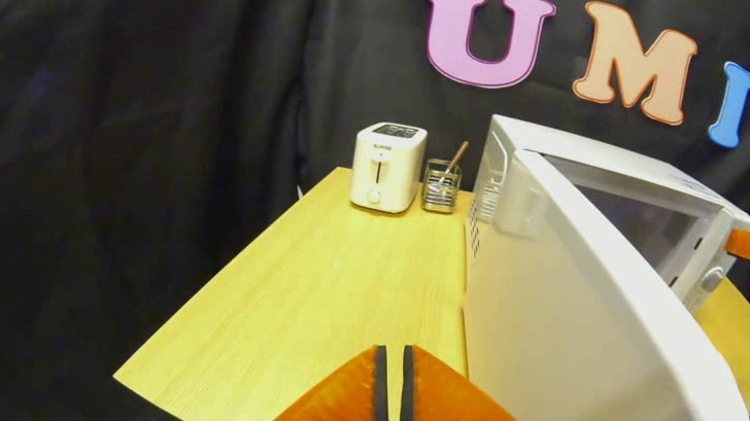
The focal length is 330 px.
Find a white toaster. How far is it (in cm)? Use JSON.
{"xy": [385, 167], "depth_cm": 61.1}
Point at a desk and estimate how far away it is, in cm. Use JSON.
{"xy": [314, 284], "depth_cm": 41.3}
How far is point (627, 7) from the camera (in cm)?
51.2
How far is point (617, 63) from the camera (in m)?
0.600
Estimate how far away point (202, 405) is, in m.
0.211
